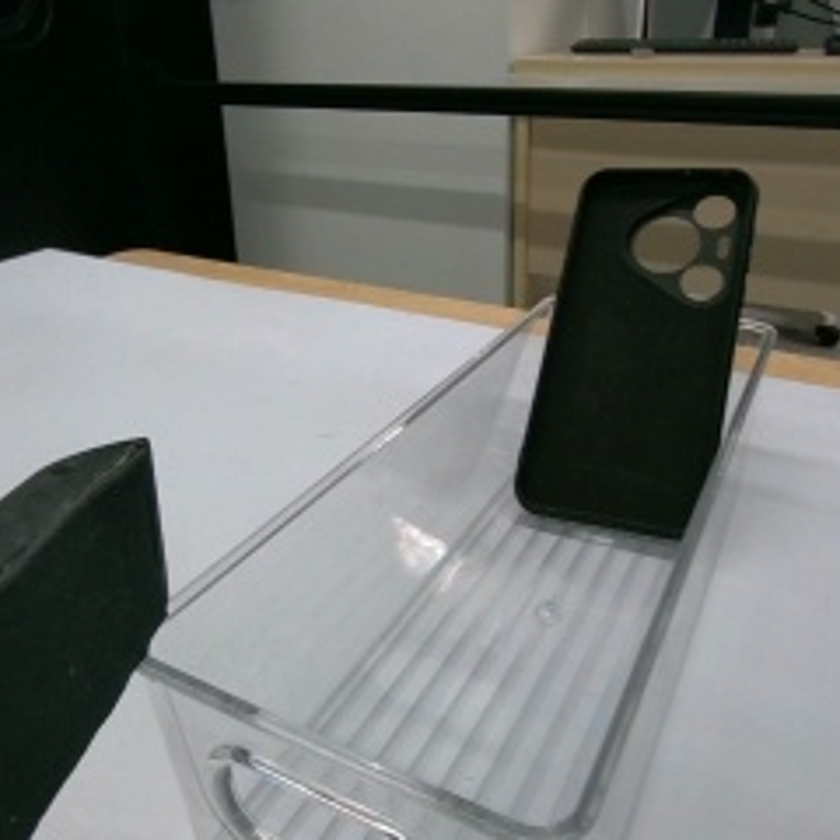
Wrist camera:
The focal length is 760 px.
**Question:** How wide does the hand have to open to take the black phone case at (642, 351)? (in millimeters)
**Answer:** 78 mm

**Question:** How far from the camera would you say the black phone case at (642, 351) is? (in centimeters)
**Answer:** 32.4 cm

